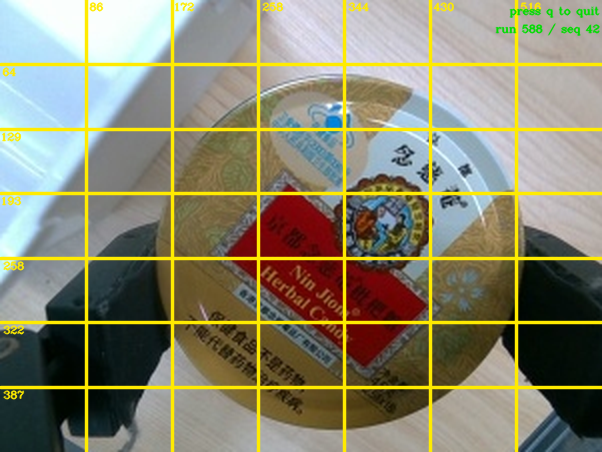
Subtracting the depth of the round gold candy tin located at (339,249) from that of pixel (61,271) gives 16.1 cm.
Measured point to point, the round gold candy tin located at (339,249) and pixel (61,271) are 21.4 cm apart.
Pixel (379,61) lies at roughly 22.8 cm from the camera.
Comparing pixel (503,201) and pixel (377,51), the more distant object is pixel (377,51).
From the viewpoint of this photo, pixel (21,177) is 22.7 cm away.
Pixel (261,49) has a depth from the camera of 22.3 cm.
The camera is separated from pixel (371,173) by 7.6 cm.
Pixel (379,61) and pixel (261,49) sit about 6.2 cm from each other.
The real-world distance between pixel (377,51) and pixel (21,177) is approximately 19.9 cm.
